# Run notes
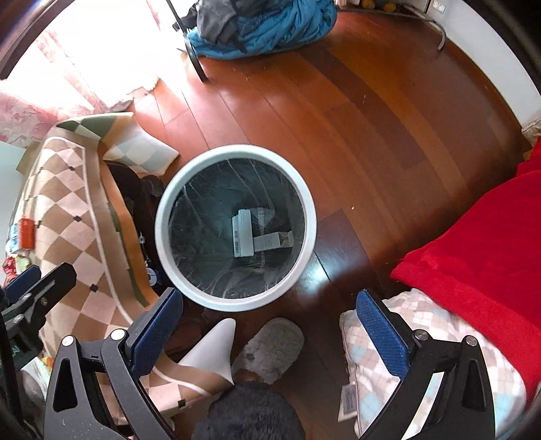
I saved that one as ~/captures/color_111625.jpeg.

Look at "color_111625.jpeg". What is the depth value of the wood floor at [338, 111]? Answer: Around 56.1 cm
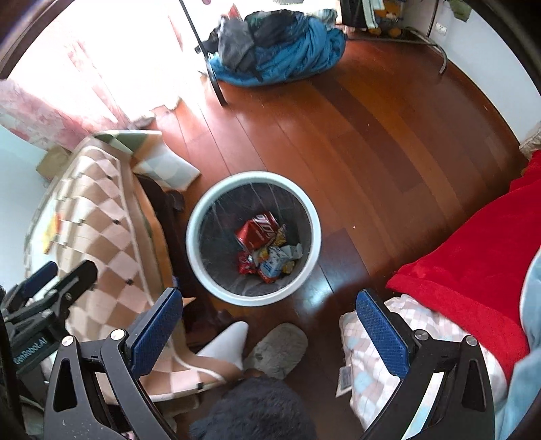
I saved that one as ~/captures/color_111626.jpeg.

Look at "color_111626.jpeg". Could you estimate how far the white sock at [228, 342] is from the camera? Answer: Around 43.9 cm
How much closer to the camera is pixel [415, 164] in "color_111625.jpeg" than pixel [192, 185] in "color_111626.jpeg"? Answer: 22.2 cm
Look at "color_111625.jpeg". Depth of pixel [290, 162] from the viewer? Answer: Around 56.6 cm
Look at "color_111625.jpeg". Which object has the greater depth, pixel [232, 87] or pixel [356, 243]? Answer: Pixel [232, 87]
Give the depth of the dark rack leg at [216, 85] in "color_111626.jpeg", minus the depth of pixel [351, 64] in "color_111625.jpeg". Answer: 11.1 cm
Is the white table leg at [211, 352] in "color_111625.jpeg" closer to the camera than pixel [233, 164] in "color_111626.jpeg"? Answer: Yes
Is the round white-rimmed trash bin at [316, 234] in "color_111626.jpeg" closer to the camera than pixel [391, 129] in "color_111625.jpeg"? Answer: Yes
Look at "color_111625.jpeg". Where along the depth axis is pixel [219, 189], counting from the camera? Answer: Around 39.6 cm
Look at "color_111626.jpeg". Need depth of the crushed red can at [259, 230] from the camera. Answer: Around 52.4 cm
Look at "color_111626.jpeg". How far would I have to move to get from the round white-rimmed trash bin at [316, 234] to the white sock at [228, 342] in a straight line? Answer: Around 32.8 cm
